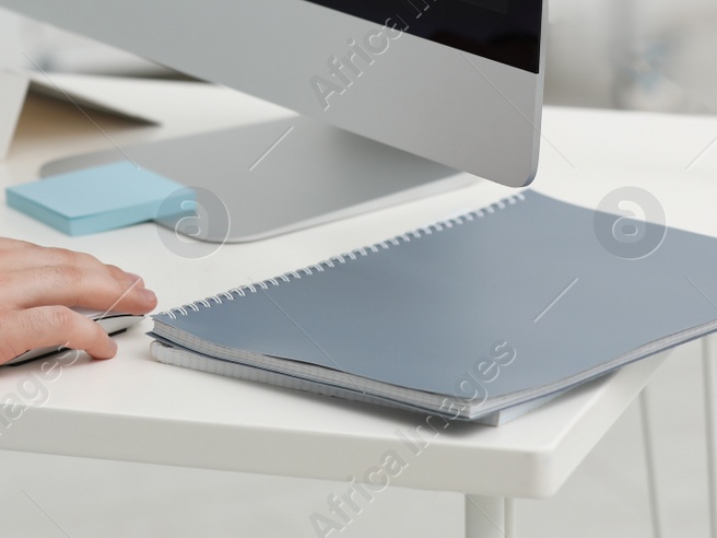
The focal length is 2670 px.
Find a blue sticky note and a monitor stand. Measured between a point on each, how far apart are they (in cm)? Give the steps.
Blue sticky note: at (97, 199), depth ≈ 149.0 cm
Monitor stand: at (277, 176), depth ≈ 151.8 cm
Offset across the image ≈ 10.3 cm
Depth offset = 151.8 - 149.0 = 2.8 cm
Total distance = √(offset across the image² + depth offset²) = √(10.3² + 2.8²) = 10.7 cm
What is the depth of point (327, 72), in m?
1.429
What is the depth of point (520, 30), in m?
1.323
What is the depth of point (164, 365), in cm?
131.1
